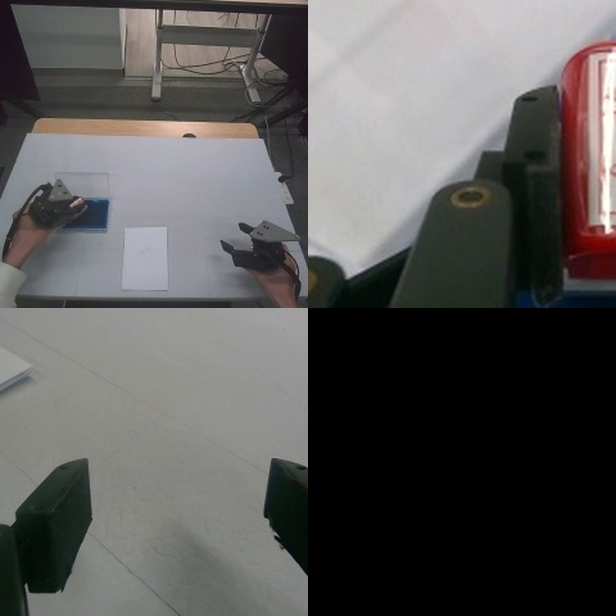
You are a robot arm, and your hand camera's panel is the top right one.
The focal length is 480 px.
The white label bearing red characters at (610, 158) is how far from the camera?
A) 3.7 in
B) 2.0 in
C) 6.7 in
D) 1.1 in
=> A
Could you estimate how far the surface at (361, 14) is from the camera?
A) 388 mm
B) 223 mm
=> B
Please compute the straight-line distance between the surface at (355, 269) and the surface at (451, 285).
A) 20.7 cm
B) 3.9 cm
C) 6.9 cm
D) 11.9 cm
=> D
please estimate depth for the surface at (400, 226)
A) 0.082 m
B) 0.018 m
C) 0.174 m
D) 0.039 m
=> C
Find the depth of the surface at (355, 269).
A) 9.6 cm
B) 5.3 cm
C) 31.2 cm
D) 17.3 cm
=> D
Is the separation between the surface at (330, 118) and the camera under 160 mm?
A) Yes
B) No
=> B
